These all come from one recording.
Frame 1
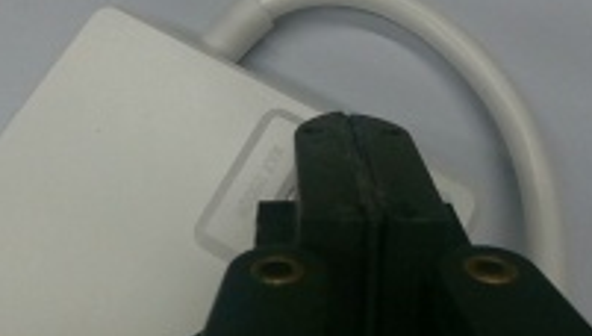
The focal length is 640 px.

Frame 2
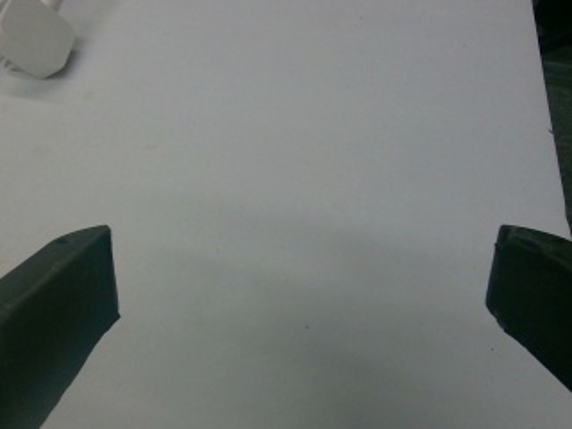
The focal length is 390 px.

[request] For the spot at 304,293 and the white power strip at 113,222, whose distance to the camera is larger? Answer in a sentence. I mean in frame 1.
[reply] That would be the white power strip at 113,222.
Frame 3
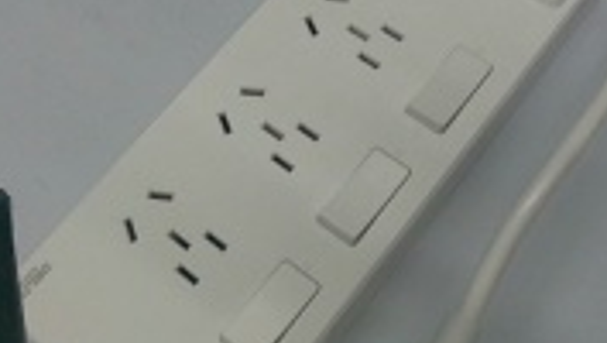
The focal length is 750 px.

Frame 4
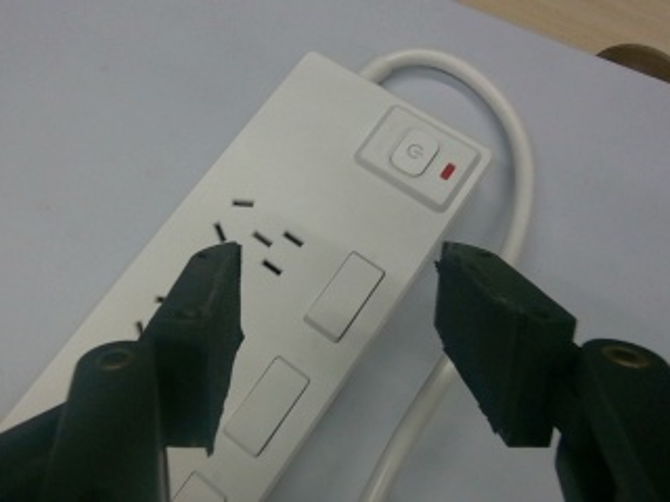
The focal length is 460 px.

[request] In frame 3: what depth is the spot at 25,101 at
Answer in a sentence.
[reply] The spot at 25,101 sits about 275 mm away.
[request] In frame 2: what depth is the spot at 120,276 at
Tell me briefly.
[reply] 163 mm from the camera.
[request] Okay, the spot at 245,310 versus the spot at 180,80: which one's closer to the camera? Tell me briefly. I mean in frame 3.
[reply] The spot at 245,310, by the look of it.
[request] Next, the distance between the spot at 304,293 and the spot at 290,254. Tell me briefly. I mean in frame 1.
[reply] Roughly 7 mm.
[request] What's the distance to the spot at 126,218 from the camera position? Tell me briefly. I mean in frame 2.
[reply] 178 mm from the camera.
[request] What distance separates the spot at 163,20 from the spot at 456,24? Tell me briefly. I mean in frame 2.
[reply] Around 198 mm.
